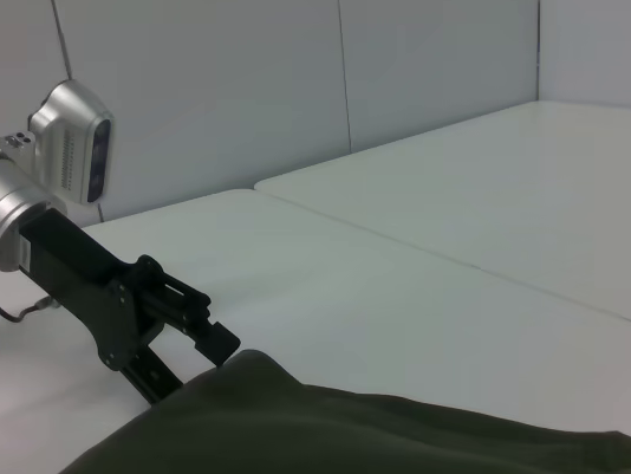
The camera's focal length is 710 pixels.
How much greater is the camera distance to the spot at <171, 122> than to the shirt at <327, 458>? 511 mm
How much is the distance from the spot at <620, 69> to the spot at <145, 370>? 914 mm
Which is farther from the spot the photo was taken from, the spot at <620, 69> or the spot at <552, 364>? The spot at <620, 69>
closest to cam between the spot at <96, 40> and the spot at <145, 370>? The spot at <145, 370>
